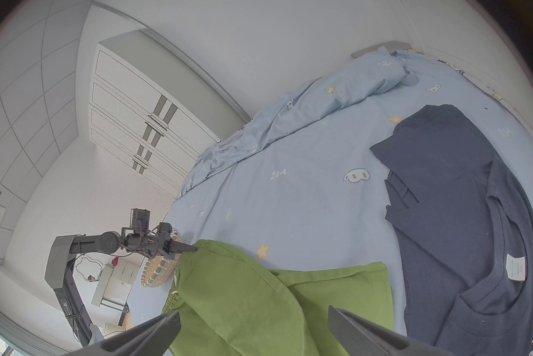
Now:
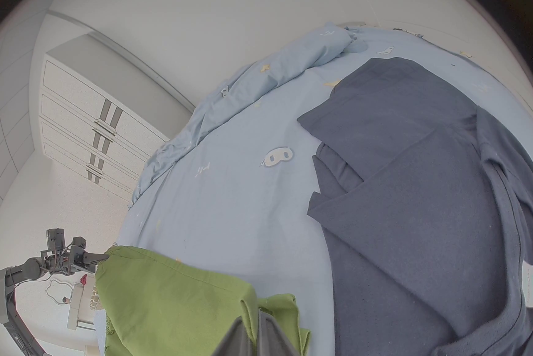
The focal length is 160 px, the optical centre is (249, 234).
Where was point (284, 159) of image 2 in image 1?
[364, 179]
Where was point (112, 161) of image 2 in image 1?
[160, 154]
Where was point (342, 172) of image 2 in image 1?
[405, 194]
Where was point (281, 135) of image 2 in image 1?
[357, 158]
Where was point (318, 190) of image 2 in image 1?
[389, 204]
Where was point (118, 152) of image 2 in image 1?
[168, 146]
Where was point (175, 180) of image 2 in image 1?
[243, 179]
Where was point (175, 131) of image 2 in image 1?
[228, 133]
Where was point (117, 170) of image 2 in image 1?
[164, 163]
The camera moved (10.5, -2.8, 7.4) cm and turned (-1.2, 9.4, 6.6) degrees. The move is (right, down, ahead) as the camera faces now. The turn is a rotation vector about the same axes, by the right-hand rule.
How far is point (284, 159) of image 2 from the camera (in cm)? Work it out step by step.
Same point in image 1: (364, 179)
Lens distortion: too large to triangulate
Depth by eye ~ 19.8 cm
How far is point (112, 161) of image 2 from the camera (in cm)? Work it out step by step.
Same point in image 1: (160, 154)
Lens distortion: too large to triangulate
Depth by eye ~ 129.5 cm
